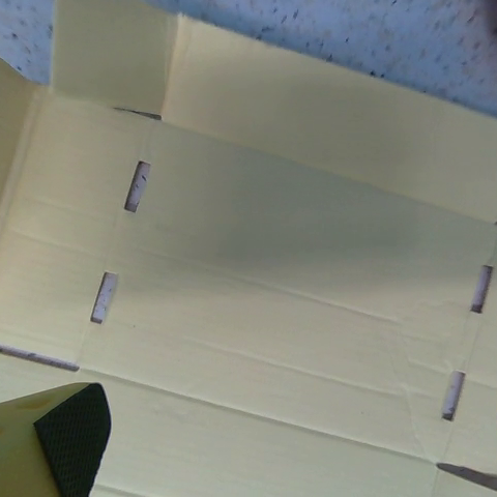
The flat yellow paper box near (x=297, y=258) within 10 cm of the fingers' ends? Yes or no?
Yes.
